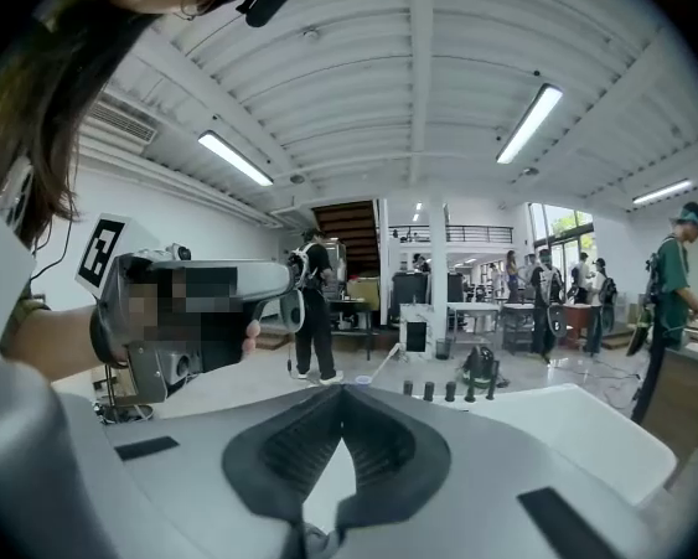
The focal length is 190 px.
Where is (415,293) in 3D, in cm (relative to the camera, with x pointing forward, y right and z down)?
(309.3, 114.4, 22.5)

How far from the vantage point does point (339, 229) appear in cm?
416.6

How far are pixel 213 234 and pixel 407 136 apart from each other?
3268 mm

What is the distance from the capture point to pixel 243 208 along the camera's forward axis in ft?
9.730

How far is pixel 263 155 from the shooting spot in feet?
7.087

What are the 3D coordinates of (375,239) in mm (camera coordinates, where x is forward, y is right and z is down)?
(4311, 604, -927)

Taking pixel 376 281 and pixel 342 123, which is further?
pixel 376 281

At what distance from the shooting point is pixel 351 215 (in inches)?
151.39

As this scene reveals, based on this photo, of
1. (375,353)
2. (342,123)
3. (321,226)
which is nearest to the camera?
(342,123)

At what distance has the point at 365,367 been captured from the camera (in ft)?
7.672

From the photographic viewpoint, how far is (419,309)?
2423 millimetres

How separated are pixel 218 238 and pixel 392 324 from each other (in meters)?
3.459

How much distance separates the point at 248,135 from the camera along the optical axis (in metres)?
1.613

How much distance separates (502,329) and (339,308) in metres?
2.812

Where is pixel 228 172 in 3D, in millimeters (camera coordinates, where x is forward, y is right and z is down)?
(2356, -1797, -1649)

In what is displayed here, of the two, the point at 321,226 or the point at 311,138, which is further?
the point at 321,226

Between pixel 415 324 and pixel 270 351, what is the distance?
7.713ft

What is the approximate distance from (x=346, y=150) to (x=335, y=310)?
86.69 inches

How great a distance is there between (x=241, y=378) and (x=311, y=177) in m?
3.122

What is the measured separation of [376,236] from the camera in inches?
164.07

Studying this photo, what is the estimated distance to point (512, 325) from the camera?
2.437m

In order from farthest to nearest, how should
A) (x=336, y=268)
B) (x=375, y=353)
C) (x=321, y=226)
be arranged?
(x=321, y=226), (x=336, y=268), (x=375, y=353)

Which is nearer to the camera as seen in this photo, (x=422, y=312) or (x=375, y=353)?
(x=422, y=312)
